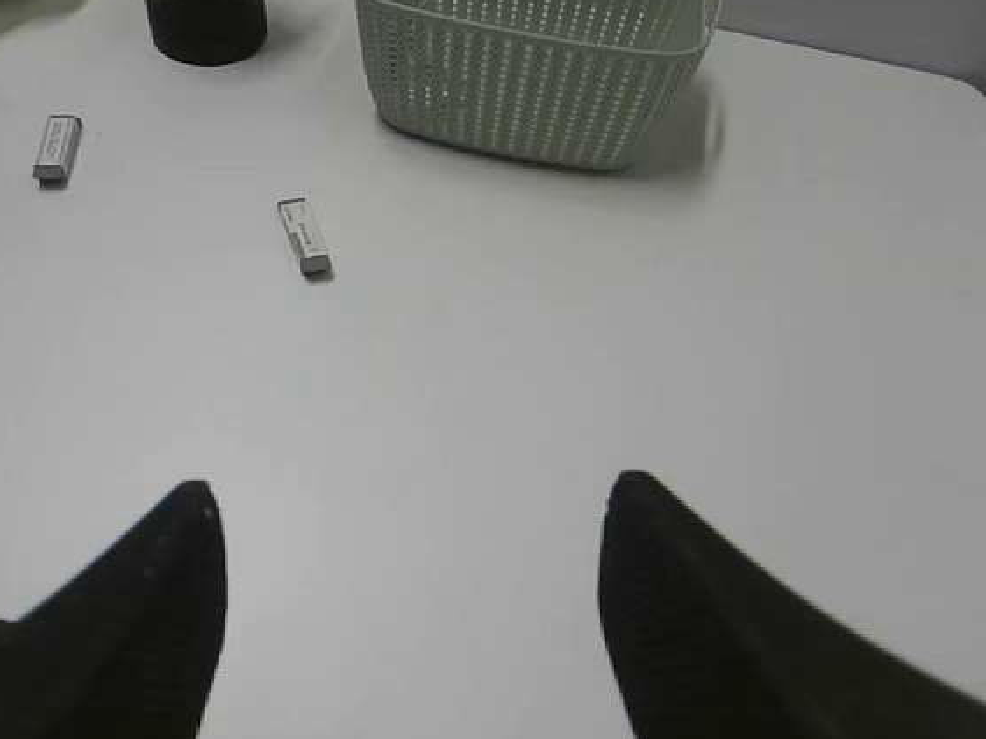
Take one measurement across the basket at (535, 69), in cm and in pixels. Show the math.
True span ≈ 18.5 cm
Opposite edges: (367, 73), (692, 73)
Span in the image = 692 - 367 = 325 px
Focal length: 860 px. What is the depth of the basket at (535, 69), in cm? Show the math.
Depth = focal length · true span / span in the image = 860 · 18.5 / 325 = 49.0 cm
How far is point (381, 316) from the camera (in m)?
0.448
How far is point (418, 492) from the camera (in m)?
0.386
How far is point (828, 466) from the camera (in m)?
0.410
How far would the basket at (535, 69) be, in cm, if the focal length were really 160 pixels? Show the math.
Depth = focal length · true span / span in the image = 160 · 18.5 / 325 = 9.1 cm
